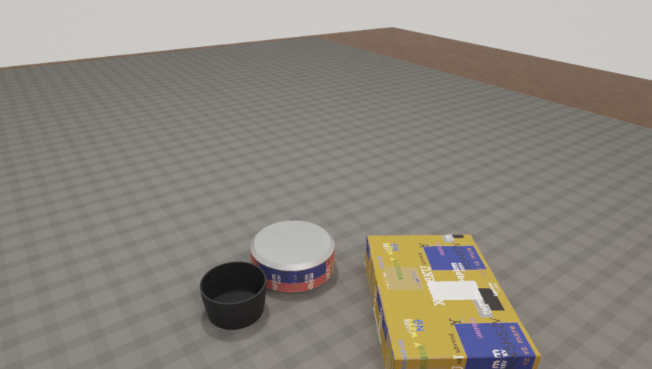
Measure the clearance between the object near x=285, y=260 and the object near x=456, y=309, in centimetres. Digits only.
3

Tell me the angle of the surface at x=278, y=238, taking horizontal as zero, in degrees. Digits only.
0

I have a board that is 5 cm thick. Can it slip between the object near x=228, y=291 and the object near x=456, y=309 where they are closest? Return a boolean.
true

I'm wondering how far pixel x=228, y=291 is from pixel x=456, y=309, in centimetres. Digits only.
21

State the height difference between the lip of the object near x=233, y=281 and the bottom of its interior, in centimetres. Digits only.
3

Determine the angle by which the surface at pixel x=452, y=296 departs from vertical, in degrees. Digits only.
90

